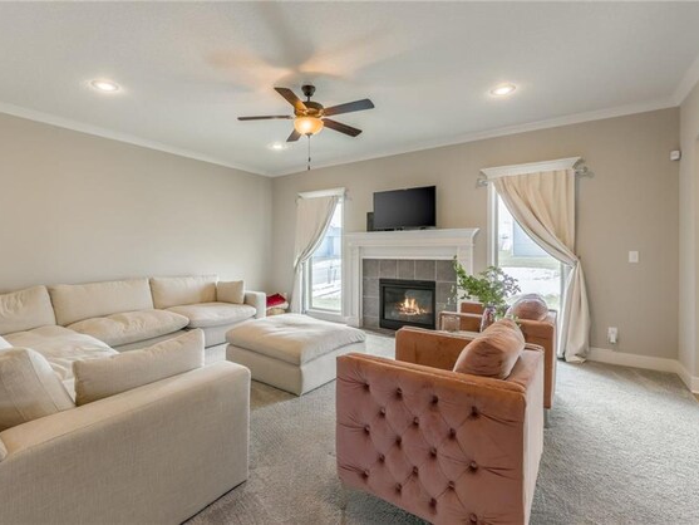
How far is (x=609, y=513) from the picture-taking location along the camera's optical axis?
173cm

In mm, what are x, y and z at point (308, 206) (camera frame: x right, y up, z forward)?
(-721, 955, 5908)

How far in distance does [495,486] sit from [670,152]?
12.7 feet

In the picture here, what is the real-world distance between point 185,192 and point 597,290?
5.38m

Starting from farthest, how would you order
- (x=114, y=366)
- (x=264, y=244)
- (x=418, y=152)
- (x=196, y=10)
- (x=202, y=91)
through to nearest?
(x=264, y=244), (x=418, y=152), (x=202, y=91), (x=196, y=10), (x=114, y=366)

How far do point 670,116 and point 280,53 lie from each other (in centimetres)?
376

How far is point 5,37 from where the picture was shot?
2.30 metres

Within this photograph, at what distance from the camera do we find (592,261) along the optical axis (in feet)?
12.7

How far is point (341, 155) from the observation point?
5.33 metres

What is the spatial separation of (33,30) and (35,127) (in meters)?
1.82

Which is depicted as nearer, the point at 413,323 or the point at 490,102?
the point at 490,102

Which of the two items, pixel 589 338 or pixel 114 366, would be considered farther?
pixel 589 338

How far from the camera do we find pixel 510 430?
1297 mm

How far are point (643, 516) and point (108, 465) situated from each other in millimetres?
2397

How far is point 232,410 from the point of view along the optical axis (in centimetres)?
174

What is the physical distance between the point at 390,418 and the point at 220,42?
8.66 feet

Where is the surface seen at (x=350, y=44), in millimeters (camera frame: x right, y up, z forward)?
(4, 1545, 2464)

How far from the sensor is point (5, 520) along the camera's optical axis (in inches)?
41.7

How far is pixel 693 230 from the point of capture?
3.13 metres

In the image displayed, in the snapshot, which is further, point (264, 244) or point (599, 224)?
point (264, 244)

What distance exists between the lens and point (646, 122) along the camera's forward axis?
3.60m

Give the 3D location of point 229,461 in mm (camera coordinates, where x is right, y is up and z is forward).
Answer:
(-613, -1007, 1731)

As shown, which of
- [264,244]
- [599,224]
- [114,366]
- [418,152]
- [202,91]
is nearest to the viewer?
[114,366]
